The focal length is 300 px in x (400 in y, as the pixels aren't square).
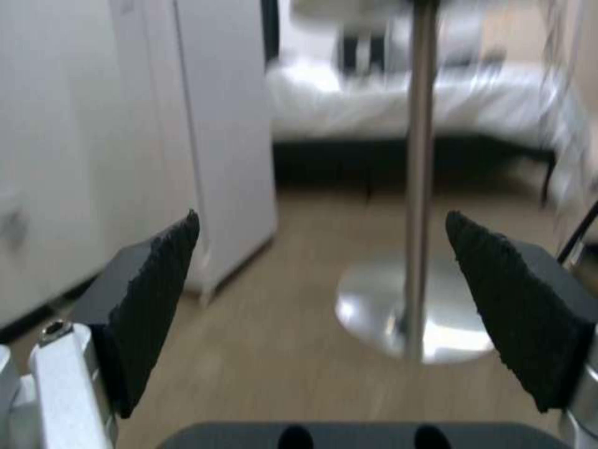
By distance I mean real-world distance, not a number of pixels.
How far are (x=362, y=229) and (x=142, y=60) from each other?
1143mm

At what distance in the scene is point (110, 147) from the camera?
1.380 meters

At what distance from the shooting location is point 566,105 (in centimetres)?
152.6

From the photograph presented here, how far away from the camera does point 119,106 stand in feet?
4.606

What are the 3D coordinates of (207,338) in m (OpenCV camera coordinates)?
(-0.298, 0.282, 0.984)

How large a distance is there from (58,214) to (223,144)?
68.9cm

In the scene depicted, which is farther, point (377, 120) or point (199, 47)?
point (377, 120)

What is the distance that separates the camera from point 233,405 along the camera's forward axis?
753 mm

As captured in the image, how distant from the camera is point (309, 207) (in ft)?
6.619

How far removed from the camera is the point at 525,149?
1.675 m

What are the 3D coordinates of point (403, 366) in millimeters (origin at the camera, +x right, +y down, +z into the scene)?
(279, 288, 804)

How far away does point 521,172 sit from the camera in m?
2.030

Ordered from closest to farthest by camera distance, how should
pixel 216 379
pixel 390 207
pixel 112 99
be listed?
1. pixel 216 379
2. pixel 112 99
3. pixel 390 207

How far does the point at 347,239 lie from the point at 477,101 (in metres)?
0.968

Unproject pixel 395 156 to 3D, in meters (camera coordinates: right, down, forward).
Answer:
(0.653, -0.335, 2.050)

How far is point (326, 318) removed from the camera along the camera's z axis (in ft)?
3.319

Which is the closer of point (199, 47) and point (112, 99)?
point (199, 47)

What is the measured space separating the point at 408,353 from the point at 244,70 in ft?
3.299

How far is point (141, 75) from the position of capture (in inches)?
40.02

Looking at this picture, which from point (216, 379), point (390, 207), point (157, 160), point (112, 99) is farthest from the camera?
point (390, 207)

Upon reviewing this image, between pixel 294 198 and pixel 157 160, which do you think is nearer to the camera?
pixel 157 160

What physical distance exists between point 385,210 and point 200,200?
116.0 cm

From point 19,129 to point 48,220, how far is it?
25.8 centimetres
